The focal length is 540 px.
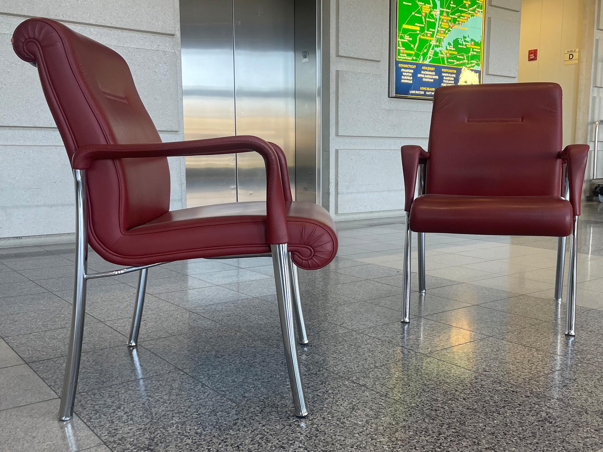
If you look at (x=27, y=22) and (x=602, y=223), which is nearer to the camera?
(x=27, y=22)

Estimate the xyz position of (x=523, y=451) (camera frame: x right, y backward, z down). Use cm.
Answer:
(43, -104, 43)

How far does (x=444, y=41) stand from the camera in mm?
5590

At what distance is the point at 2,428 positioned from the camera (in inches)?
44.9

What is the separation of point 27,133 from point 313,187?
7.93 feet

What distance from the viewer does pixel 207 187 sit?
450cm

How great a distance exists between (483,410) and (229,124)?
12.2 feet

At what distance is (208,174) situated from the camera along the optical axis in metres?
4.49

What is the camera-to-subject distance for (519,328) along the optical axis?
181 centimetres

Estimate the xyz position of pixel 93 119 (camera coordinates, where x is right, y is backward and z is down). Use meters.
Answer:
(-0.46, -1.17, -0.23)

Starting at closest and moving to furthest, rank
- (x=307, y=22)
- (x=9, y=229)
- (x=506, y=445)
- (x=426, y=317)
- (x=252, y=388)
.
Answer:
1. (x=506, y=445)
2. (x=252, y=388)
3. (x=426, y=317)
4. (x=9, y=229)
5. (x=307, y=22)

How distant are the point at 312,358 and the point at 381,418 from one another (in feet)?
1.32

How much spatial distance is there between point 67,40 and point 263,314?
1.18 m

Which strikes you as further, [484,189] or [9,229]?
[9,229]

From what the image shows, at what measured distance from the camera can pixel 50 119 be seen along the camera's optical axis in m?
3.58

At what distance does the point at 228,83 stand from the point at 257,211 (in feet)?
11.2

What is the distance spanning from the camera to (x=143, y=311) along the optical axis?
205cm

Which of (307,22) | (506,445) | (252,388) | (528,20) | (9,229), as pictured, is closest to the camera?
(506,445)

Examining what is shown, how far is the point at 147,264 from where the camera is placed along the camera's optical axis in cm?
120

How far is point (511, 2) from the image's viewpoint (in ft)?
19.8

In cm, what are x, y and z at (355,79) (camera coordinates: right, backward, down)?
(50, -495, -135)

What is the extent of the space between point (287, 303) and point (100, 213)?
18.0 inches

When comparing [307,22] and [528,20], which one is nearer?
[307,22]
